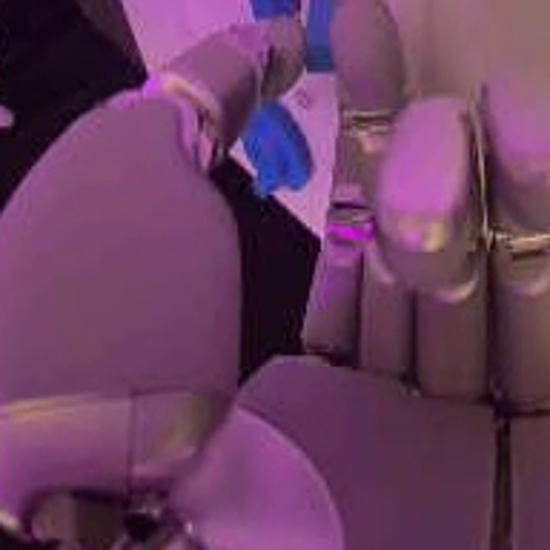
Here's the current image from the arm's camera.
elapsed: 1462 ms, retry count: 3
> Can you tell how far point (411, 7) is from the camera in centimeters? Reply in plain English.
Roughly 10.9 centimetres.
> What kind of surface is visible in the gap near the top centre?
It's a pale, whitish surface with a pinkish tint, next to some dark areas.
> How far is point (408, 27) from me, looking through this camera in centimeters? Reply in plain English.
About 11.4 centimetres.
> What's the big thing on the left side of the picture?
It looks like the thumb of the robotic hand, with a smooth grey shell.
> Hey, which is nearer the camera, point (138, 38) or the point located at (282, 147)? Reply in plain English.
The point located at (282, 147) is nearer.
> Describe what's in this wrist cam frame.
A grey robotic hand with jointed fingers fills most of the view, lit with a purple-pink tint. Behind it there are bright blue items on a pale surface, with dark areas around them. The image is fairly soft and low-res.
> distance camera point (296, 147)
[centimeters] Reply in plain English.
That's 22.1 centimetres.
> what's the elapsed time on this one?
The elapsed time is 1462 ms.
